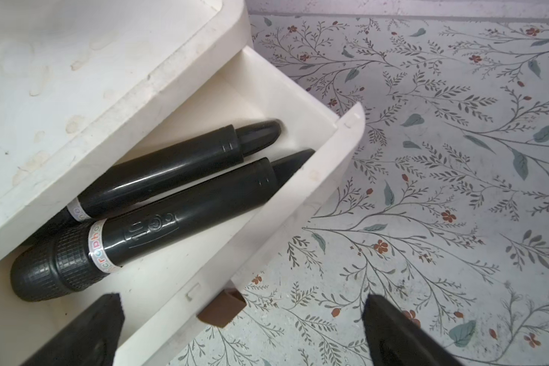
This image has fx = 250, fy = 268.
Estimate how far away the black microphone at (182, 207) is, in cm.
17.8
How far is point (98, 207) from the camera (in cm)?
19.6
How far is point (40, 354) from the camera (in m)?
0.07
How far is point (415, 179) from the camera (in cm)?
34.0
